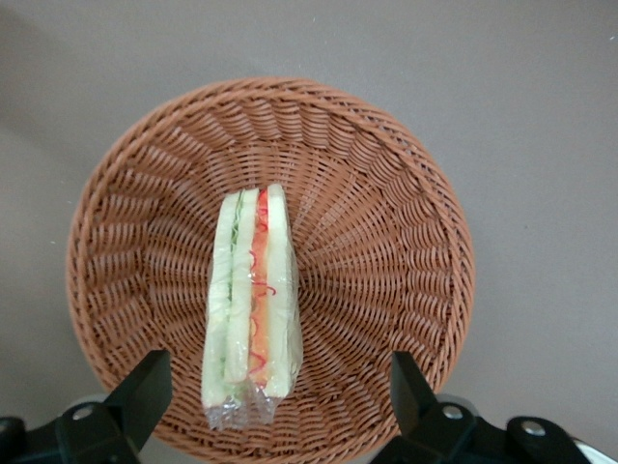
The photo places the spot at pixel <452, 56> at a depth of 296 mm.
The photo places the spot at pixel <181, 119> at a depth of 253 mm.
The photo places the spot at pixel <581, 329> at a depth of 330 mm.
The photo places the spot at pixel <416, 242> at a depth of 291 mm.
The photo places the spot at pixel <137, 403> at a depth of 120 mm.
